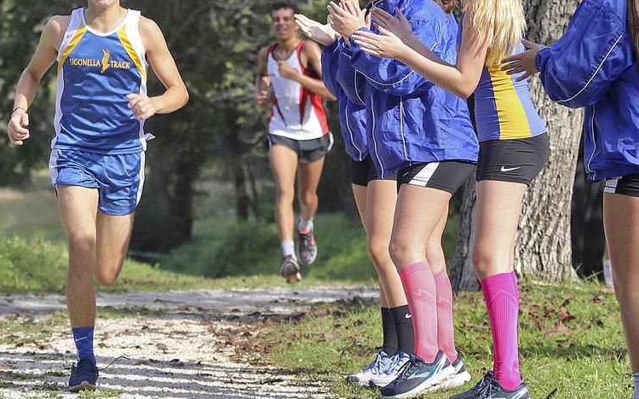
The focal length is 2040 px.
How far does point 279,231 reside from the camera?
68.2 ft

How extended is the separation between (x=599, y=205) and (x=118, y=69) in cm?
2028

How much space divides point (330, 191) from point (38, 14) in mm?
23197

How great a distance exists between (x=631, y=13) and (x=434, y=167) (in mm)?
2442

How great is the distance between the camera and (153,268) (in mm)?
34453

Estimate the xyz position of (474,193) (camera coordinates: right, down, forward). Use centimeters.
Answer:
(120, -5, 1584)

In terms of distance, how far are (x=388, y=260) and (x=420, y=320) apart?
96 cm

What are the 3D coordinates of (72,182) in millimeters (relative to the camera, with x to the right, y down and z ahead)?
(-1360, -96, 11269)

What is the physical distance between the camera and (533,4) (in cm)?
1611

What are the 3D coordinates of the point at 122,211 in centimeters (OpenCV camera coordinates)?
(-115, 7, 1187)

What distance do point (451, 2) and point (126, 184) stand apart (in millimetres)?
2193

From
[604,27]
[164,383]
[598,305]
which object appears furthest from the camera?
[598,305]

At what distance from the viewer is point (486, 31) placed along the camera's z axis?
9.12 meters

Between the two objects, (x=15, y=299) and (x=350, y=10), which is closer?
(x=350, y=10)

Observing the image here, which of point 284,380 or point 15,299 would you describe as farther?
point 15,299

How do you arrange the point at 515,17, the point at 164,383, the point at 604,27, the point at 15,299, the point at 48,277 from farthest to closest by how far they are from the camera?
the point at 48,277
the point at 15,299
the point at 164,383
the point at 515,17
the point at 604,27

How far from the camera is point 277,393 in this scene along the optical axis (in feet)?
36.6

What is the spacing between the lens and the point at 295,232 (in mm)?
52977

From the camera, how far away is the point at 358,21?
9807 millimetres

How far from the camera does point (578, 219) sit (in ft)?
99.3

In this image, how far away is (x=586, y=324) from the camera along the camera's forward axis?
13822 mm

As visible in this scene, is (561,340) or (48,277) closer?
(561,340)

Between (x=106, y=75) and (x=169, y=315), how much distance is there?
7.35 m
